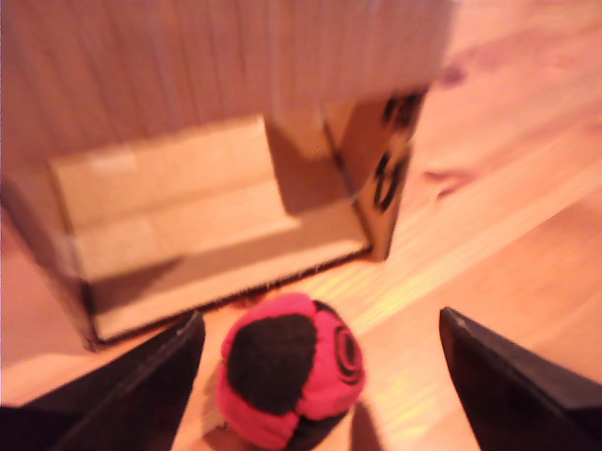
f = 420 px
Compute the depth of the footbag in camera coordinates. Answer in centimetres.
14 centimetres
